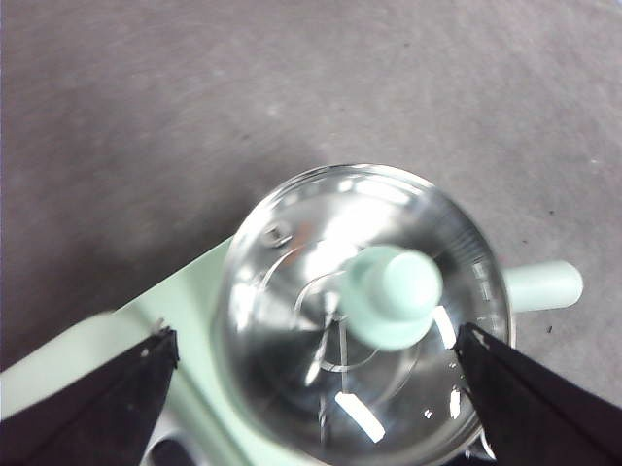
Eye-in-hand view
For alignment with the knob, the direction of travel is right.
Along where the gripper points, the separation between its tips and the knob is 6.1 cm.
